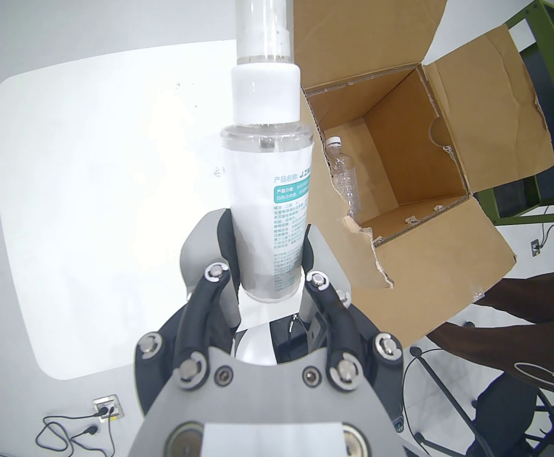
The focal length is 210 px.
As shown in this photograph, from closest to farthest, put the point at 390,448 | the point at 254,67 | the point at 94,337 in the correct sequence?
the point at 390,448, the point at 254,67, the point at 94,337

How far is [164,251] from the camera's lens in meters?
0.38

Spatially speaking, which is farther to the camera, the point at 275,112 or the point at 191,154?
the point at 191,154

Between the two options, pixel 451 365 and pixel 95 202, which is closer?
pixel 95 202

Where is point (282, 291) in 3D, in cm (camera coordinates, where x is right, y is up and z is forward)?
(0.7, -3.5, 11.7)

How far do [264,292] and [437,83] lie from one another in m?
0.43

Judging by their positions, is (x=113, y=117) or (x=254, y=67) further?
(x=113, y=117)

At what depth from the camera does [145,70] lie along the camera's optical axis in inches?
15.04

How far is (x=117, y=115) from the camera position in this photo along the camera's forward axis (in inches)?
14.57

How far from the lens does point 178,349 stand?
0.06m

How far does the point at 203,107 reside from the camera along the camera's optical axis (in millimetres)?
403

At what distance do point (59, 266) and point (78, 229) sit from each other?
0.07 metres

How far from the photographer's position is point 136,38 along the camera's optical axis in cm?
43.5

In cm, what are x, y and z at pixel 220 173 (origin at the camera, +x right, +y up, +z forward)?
(-9.7, 11.2, 40.7)

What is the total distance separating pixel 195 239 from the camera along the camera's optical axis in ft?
0.33

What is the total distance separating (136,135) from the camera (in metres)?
0.38

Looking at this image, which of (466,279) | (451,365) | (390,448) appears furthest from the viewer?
(451,365)

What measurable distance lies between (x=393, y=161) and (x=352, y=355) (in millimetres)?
486

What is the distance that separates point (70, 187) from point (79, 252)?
4.64 inches

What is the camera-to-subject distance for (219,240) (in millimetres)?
100

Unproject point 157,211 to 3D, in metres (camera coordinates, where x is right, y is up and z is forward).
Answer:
(-0.209, 0.035, 0.381)

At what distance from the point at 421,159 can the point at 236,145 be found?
43.4 centimetres

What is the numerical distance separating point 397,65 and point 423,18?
6.4 centimetres
